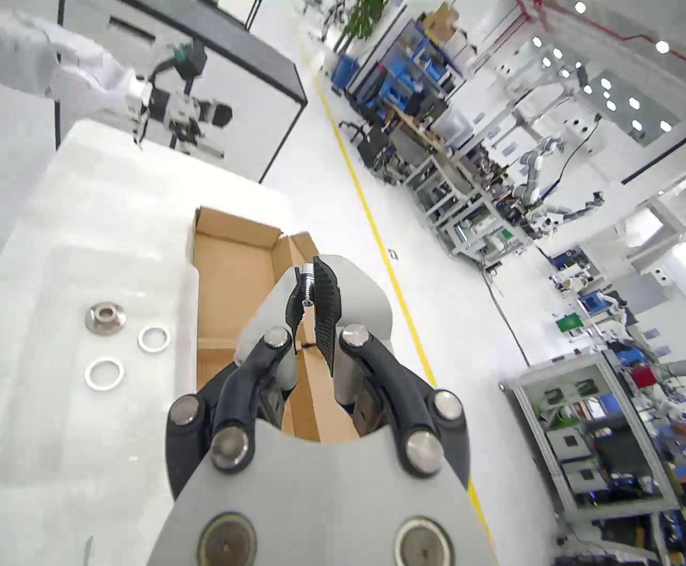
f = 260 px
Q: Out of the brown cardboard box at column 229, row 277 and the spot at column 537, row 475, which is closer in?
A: I'd say the brown cardboard box at column 229, row 277.
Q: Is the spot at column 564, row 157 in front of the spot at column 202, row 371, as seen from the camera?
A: Nope.
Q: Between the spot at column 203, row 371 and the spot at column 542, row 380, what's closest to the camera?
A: The spot at column 203, row 371, it seems.
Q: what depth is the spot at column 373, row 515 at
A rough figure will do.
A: Depth: 5 cm.
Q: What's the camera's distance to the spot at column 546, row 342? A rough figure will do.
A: Depth: 423 cm.
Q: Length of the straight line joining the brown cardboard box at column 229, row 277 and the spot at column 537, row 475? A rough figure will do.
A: Roughly 313 cm.
